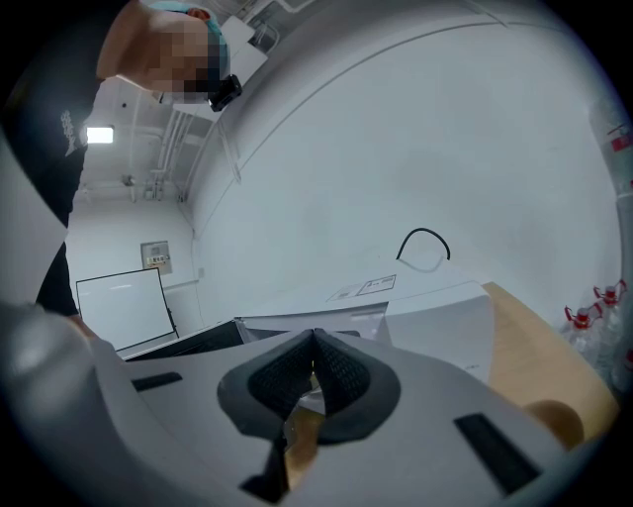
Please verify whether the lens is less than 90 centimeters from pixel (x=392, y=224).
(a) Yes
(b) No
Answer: a
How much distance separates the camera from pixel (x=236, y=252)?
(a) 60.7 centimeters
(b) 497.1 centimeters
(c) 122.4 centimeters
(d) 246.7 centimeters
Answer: c
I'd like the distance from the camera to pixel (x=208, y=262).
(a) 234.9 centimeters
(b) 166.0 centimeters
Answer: b
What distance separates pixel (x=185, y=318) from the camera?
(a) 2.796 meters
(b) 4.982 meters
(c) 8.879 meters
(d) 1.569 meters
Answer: d
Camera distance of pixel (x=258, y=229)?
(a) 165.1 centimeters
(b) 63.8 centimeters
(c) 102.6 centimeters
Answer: c
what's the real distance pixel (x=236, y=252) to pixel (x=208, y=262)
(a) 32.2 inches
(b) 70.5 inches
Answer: a
